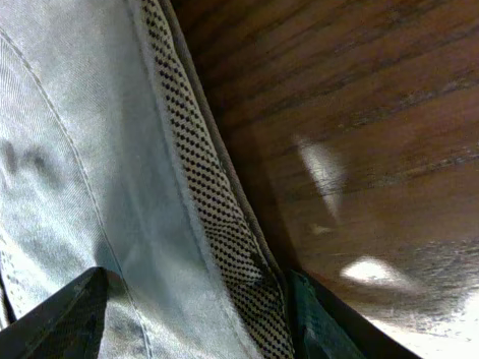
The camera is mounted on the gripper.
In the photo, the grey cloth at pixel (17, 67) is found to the left of the gripper.
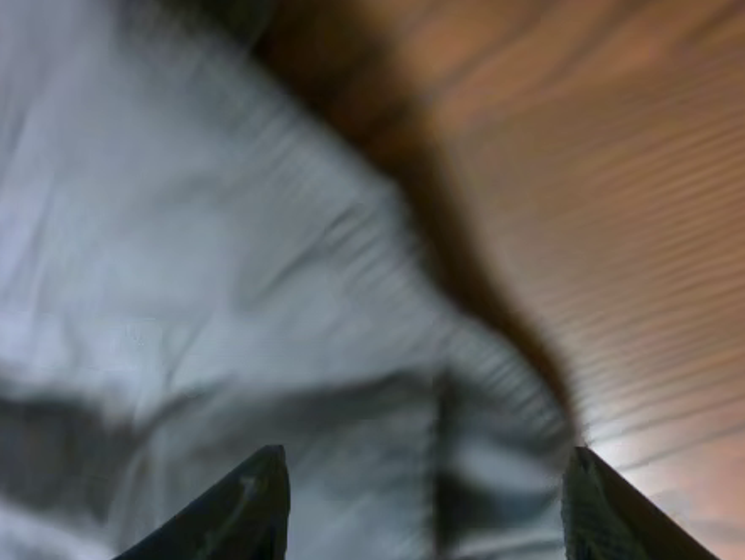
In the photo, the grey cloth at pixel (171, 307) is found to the left of the gripper.
